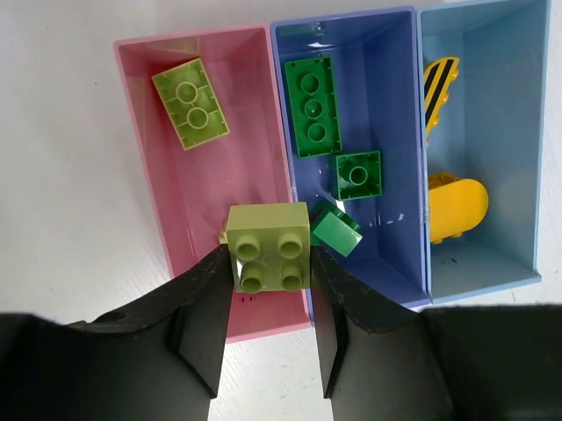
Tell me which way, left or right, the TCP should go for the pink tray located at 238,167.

Left

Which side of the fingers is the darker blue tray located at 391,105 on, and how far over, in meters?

Right by 0.072m

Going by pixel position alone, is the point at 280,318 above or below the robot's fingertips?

Below

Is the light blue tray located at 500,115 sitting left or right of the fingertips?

Right

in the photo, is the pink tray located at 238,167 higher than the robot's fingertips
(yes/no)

Yes

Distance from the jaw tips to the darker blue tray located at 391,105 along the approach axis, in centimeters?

10.3cm

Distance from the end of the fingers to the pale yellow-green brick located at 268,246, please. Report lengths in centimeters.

1.3cm

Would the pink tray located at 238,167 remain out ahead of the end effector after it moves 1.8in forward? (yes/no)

Yes

